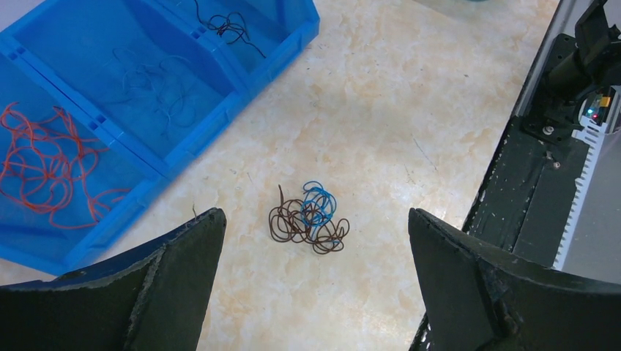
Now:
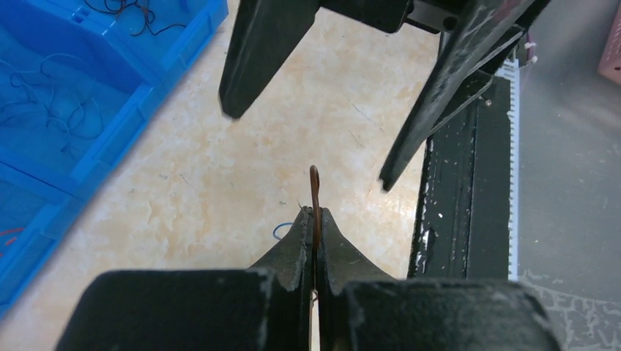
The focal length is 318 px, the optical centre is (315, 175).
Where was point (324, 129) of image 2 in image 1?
[381, 157]
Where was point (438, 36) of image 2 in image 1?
[521, 83]
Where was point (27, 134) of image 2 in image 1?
[139, 113]
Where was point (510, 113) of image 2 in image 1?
[578, 180]
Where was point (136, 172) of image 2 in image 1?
[213, 162]
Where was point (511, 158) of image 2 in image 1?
[566, 226]
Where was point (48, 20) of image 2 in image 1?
[174, 30]
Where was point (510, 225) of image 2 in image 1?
hidden
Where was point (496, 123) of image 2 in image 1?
[559, 188]
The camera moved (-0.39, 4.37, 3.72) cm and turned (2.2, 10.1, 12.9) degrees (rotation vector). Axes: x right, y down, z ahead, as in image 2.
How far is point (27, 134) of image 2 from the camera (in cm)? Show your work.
In image 1: (139, 113)
Lens distortion: small
Corrected for the turn = (139, 113) rotated by (-2.2, -10.1, -12.9) degrees = (49, 171)
Parallax in y = 171 − 134 = 37 px
Pixels from centre = 171 − 175 = -4 px
Depth = (focal length × move down − pixels from centre × move ahead) / parallax = (318 × 4.37 − (-4) × 3.72) / 37 = (1389.66 − (-14.88)) / 37 = 1404.54 / 37 = 38.0 cm
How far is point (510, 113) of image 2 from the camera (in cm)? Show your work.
In image 1: (578, 180)
Lens distortion: small
Corrected for the turn = (578, 180) rotated by (-2.2, -10.1, -12.9) degrees = (491, 145)
Parallax in y = 145 − 113 = 32 px
Pixels from centre = 145 − 175 = -30 px
Depth = (focal length × move down − pixels from centre × move ahead) / parallax = (318 × 4.37 − (-30) × 3.72) / 32 = (1389.66 − (-111.6)) / 32 = 1501.26 / 32 = 46.9 cm
